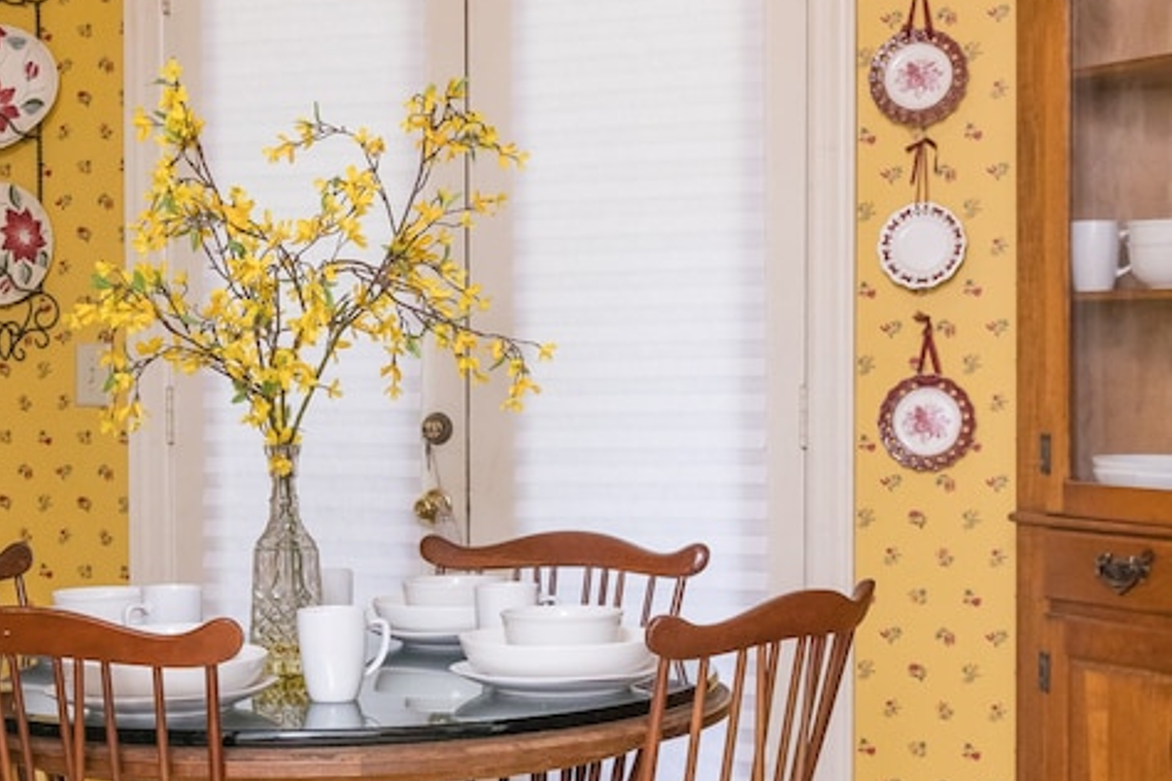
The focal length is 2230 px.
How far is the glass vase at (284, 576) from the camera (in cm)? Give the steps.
Edge pixels: (291, 459), (284, 692)
Actual size ≈ 31.1 cm
Size in the image = √((291 − 284)² + (692 − 459)²) = 233 px
Depth = focal length × actual size ÷ size in the image = 2230 × 31.1 ÷ 233 = 297.7 cm
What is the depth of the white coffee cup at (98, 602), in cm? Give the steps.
Edge pixels: (52, 605), (142, 605)
Actual size ≈ 12.0 cm
Size in the image = 142 − 52 = 90 px
Depth = focal length × actual size ÷ size in the image = 2230 × 12.0 ÷ 90 = 297.3 cm
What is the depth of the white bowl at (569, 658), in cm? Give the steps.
Edge pixels: (458, 667), (655, 667)
Actual size ≈ 24.5 cm
Size in the image = 655 − 458 = 197 px
Depth = focal length × actual size ÷ size in the image = 2230 × 24.5 ÷ 197 = 277.3 cm
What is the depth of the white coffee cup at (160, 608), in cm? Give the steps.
Edge pixels: (129, 609), (204, 609)
Actual size ≈ 10.2 cm
Size in the image = 204 − 129 = 75 px
Depth = focal length × actual size ÷ size in the image = 2230 × 10.2 ÷ 75 = 303.3 cm
